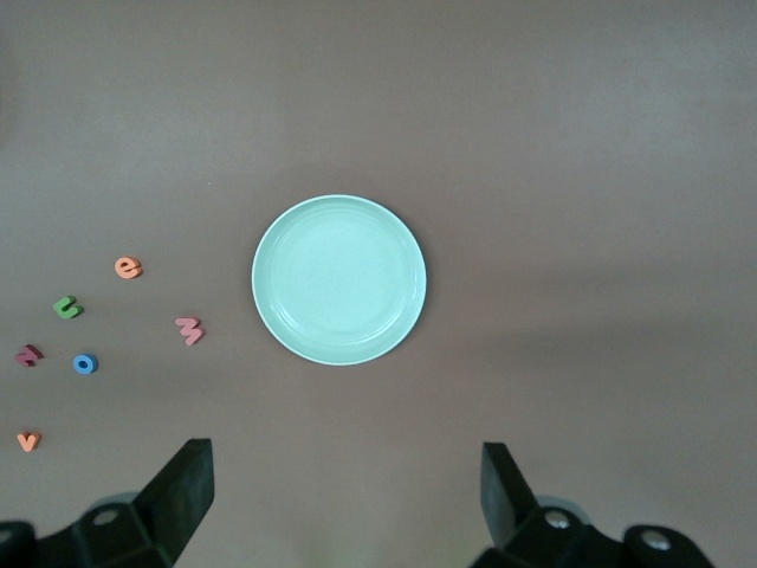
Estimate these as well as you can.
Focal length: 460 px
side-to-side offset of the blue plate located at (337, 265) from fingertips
Left 3.7 cm.
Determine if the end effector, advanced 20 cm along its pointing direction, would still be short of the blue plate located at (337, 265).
Yes.
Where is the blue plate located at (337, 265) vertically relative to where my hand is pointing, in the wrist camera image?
Up 4.0 cm.
